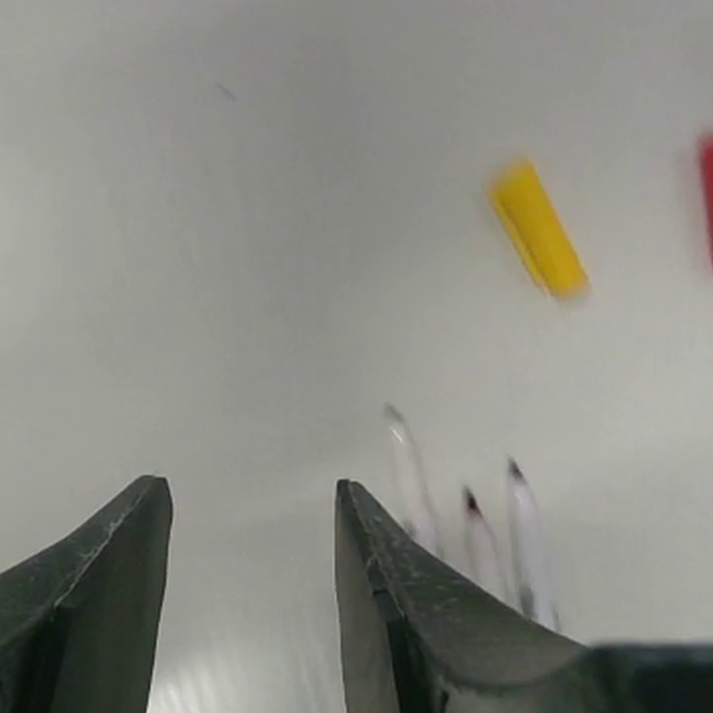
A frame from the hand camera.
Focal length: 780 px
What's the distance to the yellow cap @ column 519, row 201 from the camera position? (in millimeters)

It's 228mm away.

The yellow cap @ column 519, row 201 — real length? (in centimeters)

Somewhere around 4.1cm.

